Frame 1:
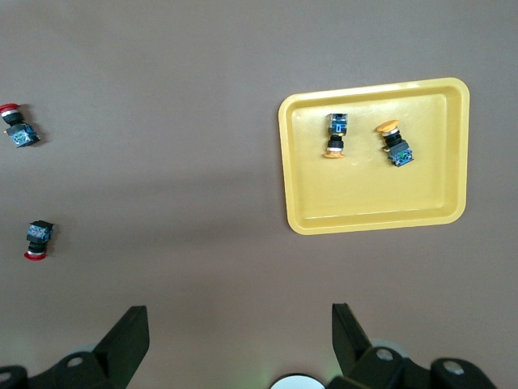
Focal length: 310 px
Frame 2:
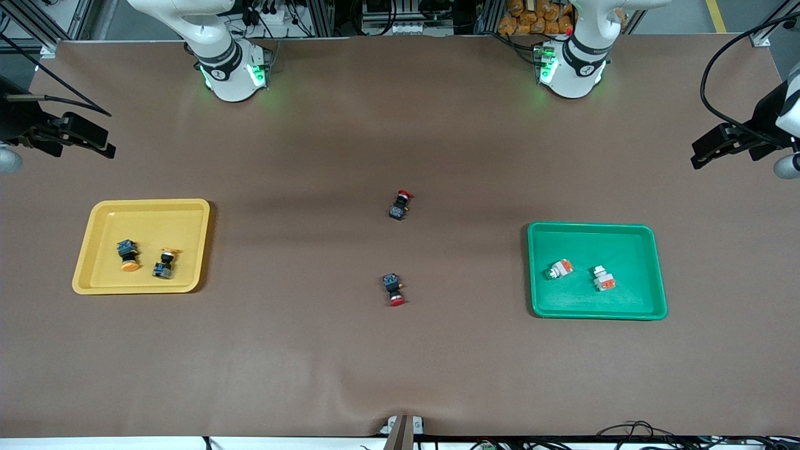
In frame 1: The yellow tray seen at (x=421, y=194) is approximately 33 centimeters in width.
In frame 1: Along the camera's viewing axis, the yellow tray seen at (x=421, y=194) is 61 centimeters out.
